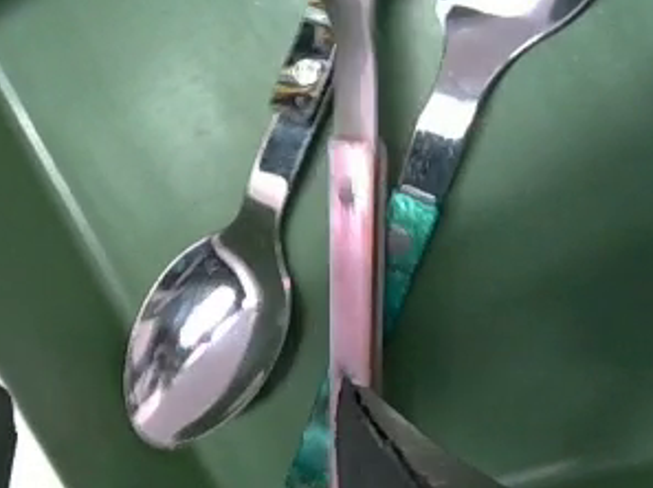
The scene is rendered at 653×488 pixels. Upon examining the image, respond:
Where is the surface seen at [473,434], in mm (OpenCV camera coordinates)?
(40, 52, 238)

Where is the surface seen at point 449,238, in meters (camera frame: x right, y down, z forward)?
(0.031, -0.001, 0.226)

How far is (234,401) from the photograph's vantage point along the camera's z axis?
0.233 metres

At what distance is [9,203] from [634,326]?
6.63 inches

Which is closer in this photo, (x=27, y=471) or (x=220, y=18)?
(x=220, y=18)

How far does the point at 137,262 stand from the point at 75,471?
6.7 centimetres

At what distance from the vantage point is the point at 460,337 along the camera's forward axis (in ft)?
0.761

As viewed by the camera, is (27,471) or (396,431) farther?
(27,471)

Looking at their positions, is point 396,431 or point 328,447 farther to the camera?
point 328,447

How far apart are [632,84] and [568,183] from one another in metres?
0.026

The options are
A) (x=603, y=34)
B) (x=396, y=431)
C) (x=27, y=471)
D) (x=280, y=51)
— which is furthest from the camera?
(x=27, y=471)

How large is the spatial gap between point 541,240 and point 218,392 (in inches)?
3.59

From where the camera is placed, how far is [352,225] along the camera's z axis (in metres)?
0.212

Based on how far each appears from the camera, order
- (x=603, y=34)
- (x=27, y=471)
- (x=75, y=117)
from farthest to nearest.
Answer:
(x=27, y=471) > (x=75, y=117) > (x=603, y=34)

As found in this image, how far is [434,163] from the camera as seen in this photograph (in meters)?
0.215

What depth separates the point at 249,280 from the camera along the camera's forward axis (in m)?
0.230

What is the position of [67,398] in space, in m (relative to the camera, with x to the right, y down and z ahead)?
(-0.071, 0.042, 0.227)

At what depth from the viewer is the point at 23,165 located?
0.820 ft

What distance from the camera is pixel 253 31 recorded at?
228 mm

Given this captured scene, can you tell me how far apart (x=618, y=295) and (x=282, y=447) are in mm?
105

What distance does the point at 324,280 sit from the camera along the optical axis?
0.239m

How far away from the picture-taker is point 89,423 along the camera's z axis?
0.231 m

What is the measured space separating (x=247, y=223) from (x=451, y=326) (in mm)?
61
